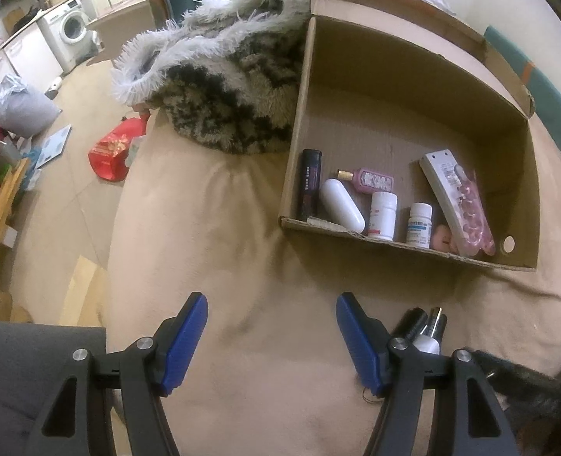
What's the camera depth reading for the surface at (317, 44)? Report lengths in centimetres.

17.7 cm

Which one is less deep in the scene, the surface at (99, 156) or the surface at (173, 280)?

the surface at (173, 280)

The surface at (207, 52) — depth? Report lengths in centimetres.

20.4 cm

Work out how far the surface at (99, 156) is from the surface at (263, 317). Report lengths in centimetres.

93.6 cm

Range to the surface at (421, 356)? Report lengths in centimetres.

6.4 cm

